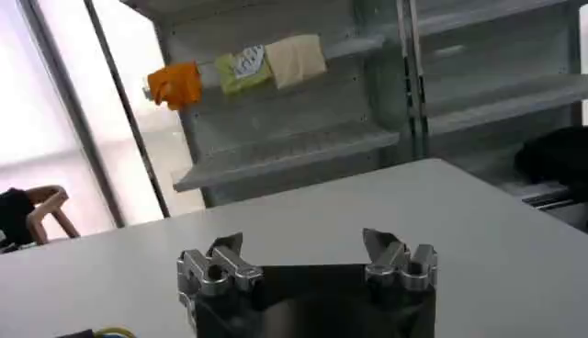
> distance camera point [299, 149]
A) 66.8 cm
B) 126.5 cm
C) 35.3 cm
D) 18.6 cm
B) 126.5 cm
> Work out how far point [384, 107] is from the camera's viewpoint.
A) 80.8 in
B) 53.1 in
B) 53.1 in
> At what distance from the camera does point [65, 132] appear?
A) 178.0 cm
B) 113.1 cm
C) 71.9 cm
A) 178.0 cm
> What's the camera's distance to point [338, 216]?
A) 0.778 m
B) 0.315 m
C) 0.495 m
C) 0.495 m
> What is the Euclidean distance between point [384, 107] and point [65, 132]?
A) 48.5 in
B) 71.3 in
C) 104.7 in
B) 71.3 in
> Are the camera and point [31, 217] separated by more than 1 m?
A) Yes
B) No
A) Yes
